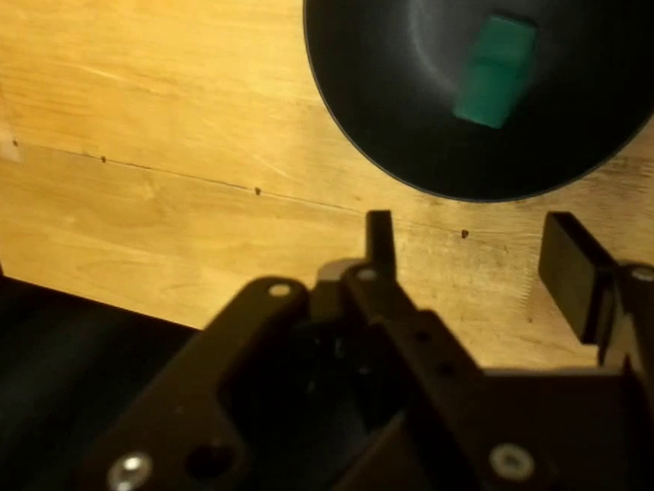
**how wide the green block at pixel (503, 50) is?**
about 4 centimetres

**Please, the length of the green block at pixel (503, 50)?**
about 6 centimetres

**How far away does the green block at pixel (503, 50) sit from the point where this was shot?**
about 32 centimetres

